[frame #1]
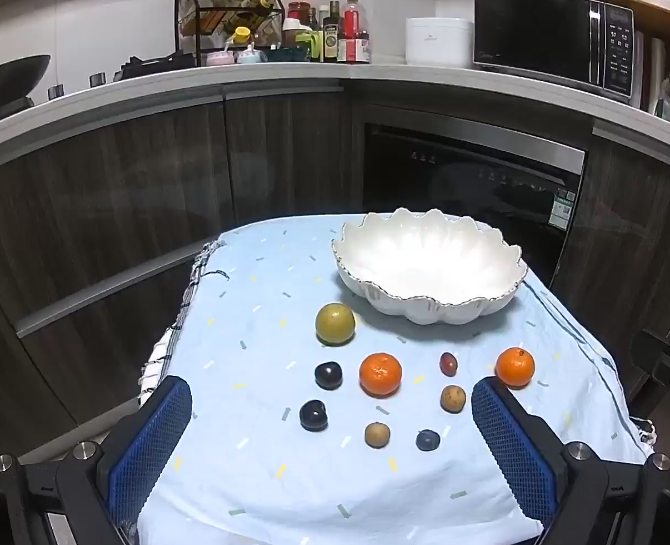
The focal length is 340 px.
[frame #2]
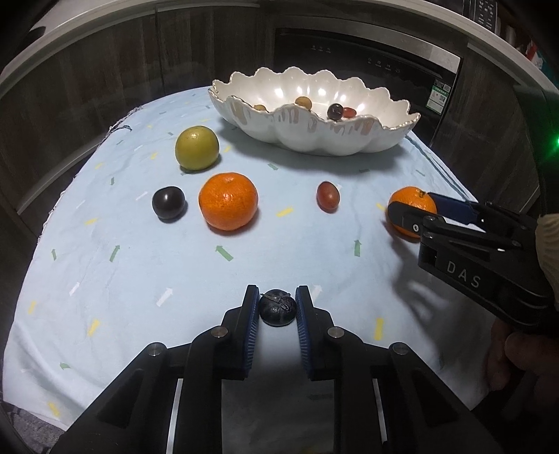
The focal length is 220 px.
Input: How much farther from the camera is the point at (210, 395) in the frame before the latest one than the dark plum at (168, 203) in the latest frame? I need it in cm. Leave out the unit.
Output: 17.8
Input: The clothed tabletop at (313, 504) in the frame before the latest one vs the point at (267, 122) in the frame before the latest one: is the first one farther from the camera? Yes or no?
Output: No.
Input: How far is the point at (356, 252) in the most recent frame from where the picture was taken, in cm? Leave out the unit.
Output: 15.3
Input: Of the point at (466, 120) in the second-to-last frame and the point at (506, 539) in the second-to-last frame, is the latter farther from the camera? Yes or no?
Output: No.
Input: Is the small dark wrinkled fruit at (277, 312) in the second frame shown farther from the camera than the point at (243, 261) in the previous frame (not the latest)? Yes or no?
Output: No.
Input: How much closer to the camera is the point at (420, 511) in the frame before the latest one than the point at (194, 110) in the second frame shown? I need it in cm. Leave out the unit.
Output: 9.2
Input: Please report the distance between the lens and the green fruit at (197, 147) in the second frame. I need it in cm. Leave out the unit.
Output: 18.7
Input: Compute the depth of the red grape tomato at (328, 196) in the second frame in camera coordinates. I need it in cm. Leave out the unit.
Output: 17.2
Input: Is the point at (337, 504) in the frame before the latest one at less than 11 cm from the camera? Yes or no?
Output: No.
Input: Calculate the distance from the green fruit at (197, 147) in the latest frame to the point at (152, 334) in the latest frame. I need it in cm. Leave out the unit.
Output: 16.8
